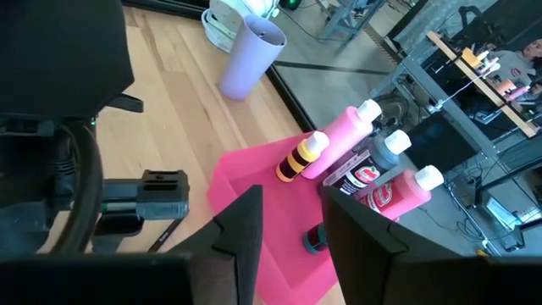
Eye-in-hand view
> For the fingers to point straight at the pink tray near (296, 272), how much horizontal and vertical travel is needed? A rough figure will do. Write numbers in words.
Twenty-four millimetres to the right, two hundred nineteen millimetres down
> Would the gripper still be short of the tall pink bottle near (351, 127) after advancing 200 millimetres in the direction it points?
Yep
> is the gripper right of the tall pink bottle near (351, 127)
Nope
> Teleop check — nudging the hand 400 millimetres forward, would it still be short of the pink tray near (296, 272)?
Nope
